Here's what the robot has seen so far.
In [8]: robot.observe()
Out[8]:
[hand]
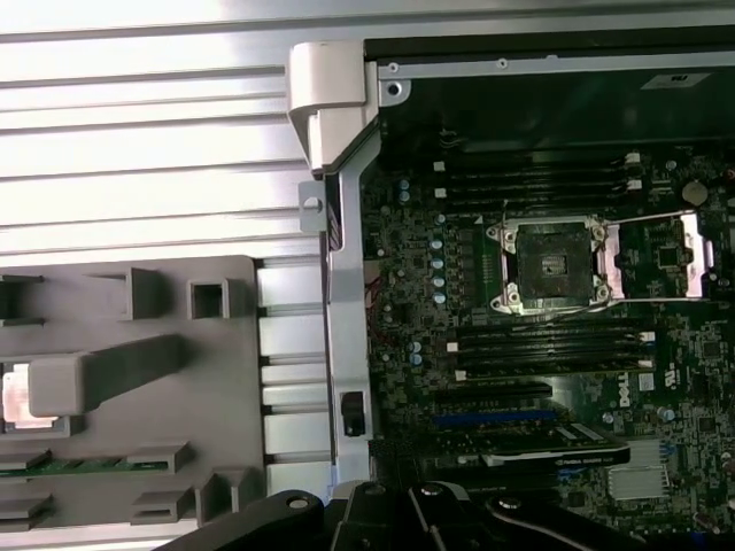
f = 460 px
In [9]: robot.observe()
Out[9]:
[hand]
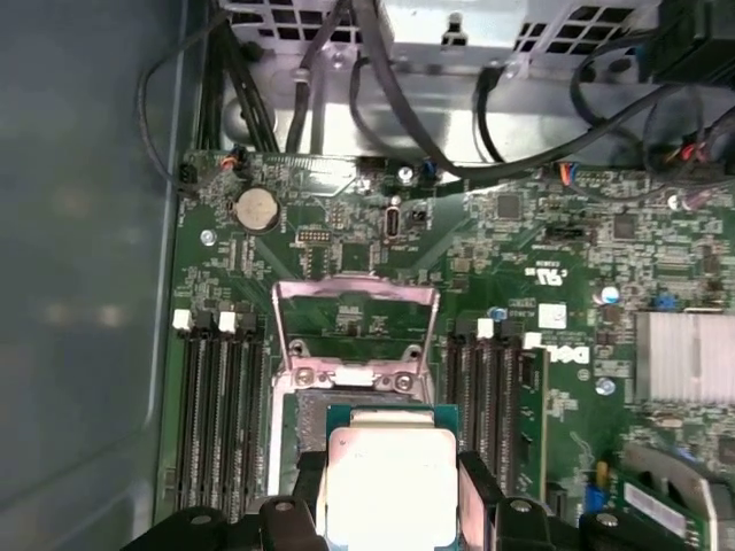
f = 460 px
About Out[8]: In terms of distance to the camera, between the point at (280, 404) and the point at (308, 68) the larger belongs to the point at (280, 404).
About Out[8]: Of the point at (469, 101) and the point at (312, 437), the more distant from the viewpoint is the point at (312, 437).
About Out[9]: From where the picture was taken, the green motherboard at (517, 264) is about 22.2 cm away.
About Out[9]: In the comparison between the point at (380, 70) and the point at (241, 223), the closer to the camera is the point at (380, 70).
